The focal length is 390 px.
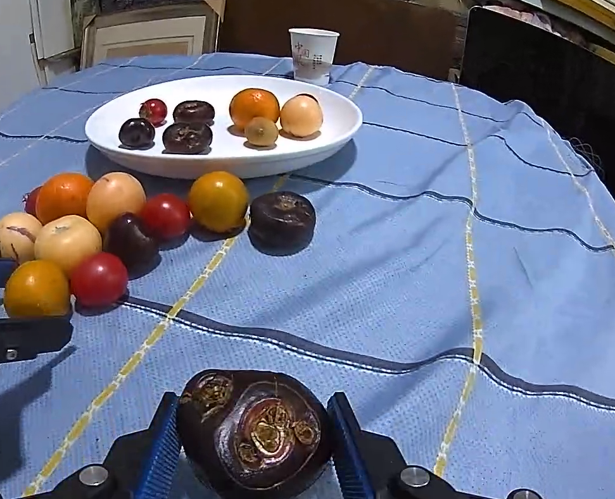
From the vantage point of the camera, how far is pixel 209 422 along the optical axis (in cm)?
9.6

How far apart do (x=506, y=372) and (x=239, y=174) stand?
0.21 m

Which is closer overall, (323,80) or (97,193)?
(97,193)

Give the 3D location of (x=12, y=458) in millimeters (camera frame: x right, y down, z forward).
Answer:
(-124, 86, 113)

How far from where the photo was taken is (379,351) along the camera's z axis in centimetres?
18.3

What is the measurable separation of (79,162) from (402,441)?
1.152 ft

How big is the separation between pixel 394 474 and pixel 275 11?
1479mm

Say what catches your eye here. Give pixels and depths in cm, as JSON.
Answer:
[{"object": "white oval ceramic dish", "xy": [337, 141], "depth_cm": 28.7}, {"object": "bench", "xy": [508, 264], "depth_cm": 24.7}]

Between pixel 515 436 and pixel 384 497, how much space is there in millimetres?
118

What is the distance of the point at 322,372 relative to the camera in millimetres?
171

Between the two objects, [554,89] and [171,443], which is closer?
[171,443]

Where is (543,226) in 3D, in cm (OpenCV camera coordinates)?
(20.4, -2.6, 29.3)

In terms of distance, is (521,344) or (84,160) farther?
(84,160)

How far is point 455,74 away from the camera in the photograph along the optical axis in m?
1.20

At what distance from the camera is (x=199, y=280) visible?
21.2cm

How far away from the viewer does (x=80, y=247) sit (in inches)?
7.39

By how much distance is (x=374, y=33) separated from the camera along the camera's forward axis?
1.20m

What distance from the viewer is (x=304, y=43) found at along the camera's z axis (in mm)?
509
